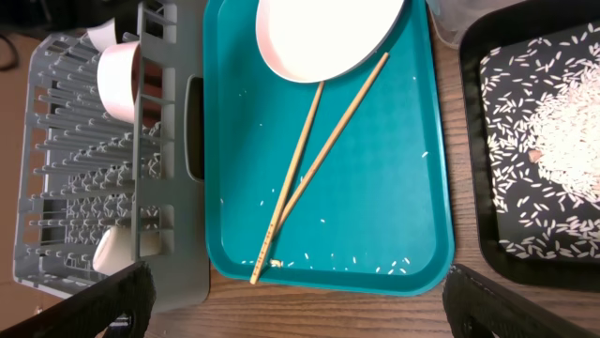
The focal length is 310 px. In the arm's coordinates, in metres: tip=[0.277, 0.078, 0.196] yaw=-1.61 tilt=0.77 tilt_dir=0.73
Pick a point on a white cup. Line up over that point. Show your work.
White cup: pixel (111, 248)
Where the gripper would land: (428, 228)
Gap right in the picture ~ -0.341 m
Gap up in the picture ~ -0.037 m
Picture right, in the arm's axes = (cos(yaw), sin(yaw)) = (cos(-1.61), sin(-1.61)) = (-0.039, -0.999)
Picture up, in the arm's axes = (-sin(yaw), cos(yaw)) = (0.999, -0.039)
Move = gap right * picture right + gap up * picture up = -0.341 * (-0.039, -0.999) + (-0.037) * (0.999, -0.039) = (-0.024, 0.342) m
Target = tip + move = (0.277, 0.078) + (-0.024, 0.342) = (0.253, 0.420) m
Length of the move = sqrt((-0.024)**2 + 0.342**2) = 0.343 m
Lined up before the move (within 0.02 m)? 0.343 >= 0.02, so no
